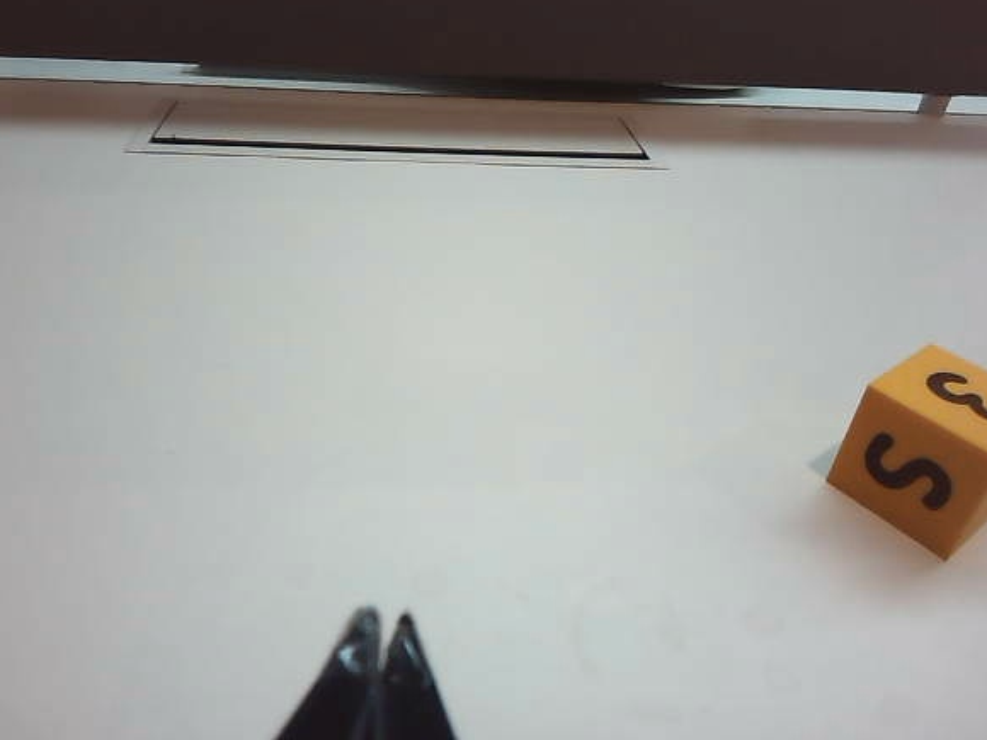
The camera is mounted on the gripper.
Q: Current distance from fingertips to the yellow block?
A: 260mm.
